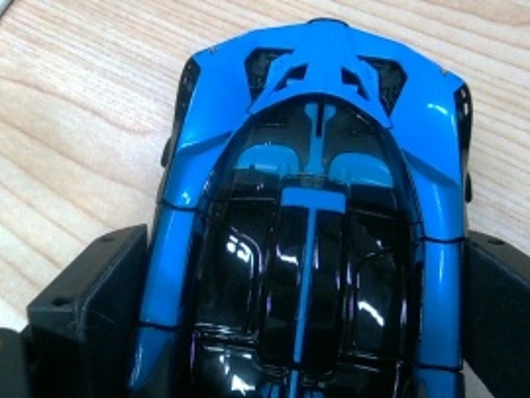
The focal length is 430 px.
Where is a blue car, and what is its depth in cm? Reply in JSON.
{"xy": [299, 359], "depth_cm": 6.9}
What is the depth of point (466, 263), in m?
0.08
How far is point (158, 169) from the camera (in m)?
0.12
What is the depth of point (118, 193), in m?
0.12
